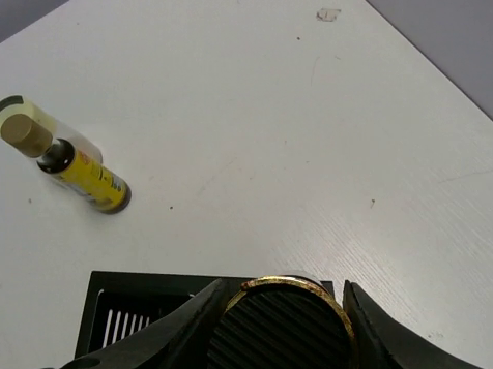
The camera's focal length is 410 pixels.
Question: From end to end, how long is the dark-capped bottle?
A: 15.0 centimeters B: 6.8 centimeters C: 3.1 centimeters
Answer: A

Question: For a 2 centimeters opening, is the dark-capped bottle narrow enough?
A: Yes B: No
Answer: B

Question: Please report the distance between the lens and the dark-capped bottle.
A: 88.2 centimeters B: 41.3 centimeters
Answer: B

